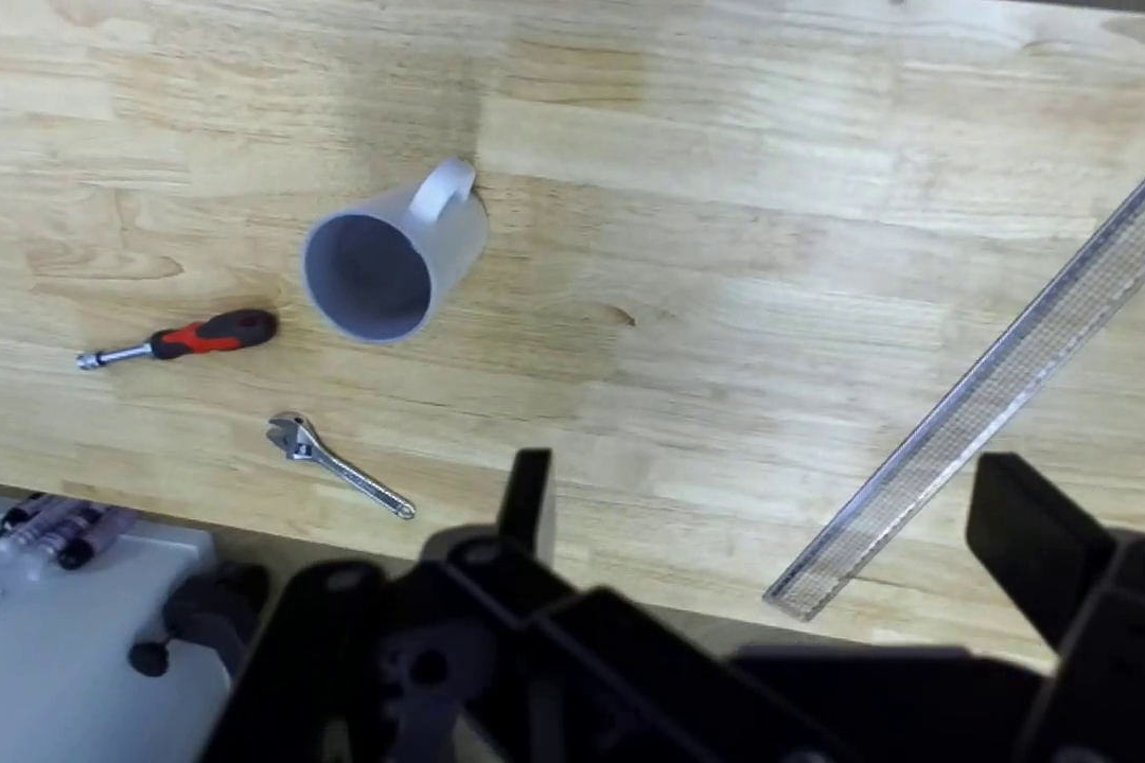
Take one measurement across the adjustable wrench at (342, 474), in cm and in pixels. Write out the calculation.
Real span ~ 12.7 cm
Edge pixels: (271, 417), (385, 509)
Span in the image = sqrt((385 - 271)**2 + (509 - 417)**2) = 146 px
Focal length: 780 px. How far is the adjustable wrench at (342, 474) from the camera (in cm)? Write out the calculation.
Depth = focal length * real span / span in the image = 780 * 12.7 / 146 = 67.8 cm
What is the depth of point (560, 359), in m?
0.609
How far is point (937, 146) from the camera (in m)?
0.492
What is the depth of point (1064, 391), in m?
0.551
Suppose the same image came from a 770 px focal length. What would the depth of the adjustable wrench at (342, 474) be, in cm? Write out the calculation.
Depth = focal length * real span / span in the image = 770 * 12.7 / 146 = 67.0 cm
